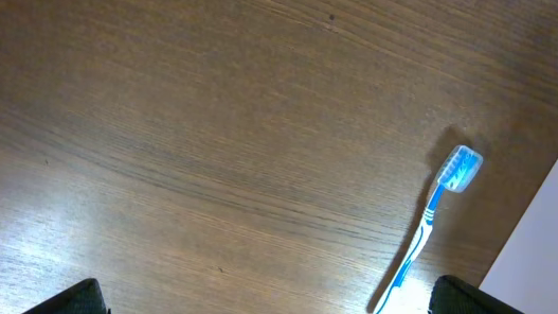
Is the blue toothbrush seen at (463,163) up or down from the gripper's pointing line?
down

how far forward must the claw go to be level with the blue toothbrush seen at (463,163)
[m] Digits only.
0.181

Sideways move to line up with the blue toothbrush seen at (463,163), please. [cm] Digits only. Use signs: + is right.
+15.5

